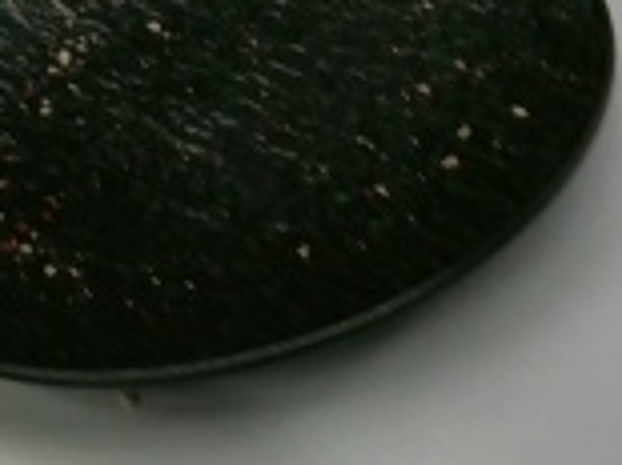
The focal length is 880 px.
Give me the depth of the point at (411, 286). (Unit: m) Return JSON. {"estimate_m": 0.171}
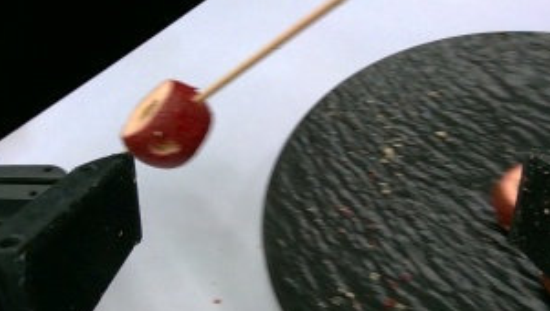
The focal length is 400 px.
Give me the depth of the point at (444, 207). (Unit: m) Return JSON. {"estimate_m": 0.187}
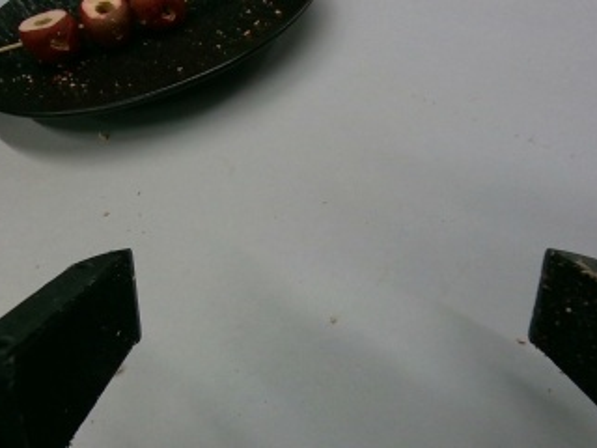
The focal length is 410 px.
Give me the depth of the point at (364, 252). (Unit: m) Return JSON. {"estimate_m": 0.137}
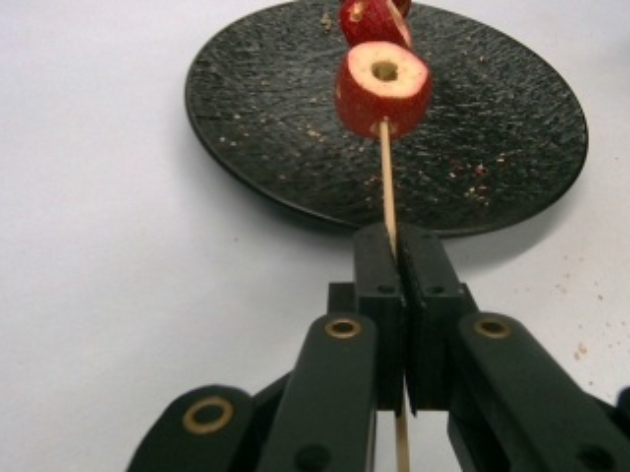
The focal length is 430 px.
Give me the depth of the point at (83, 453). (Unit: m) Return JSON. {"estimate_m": 0.135}
